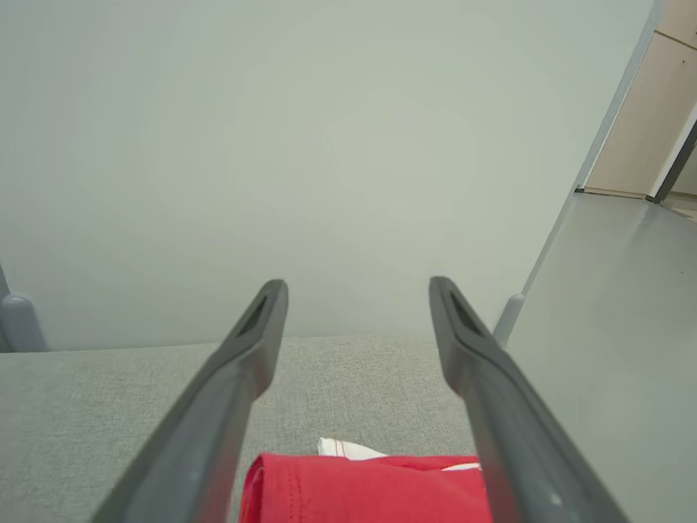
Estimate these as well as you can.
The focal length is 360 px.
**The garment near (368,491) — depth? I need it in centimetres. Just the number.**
17.8

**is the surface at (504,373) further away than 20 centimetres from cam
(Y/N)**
N

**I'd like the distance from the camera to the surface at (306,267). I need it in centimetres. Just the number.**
63.1

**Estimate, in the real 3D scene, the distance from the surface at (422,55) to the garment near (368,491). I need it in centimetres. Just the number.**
53.8

